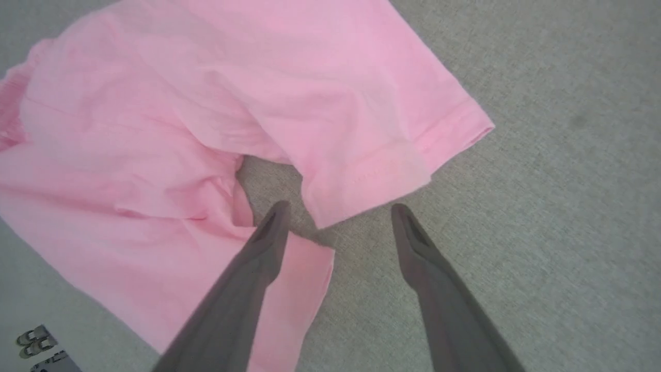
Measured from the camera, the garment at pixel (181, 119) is 129mm away.
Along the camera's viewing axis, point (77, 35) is 124mm out.
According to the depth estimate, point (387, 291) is 145mm from the camera.
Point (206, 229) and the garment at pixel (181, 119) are 59mm apart.
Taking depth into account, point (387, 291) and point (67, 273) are 197mm apart.
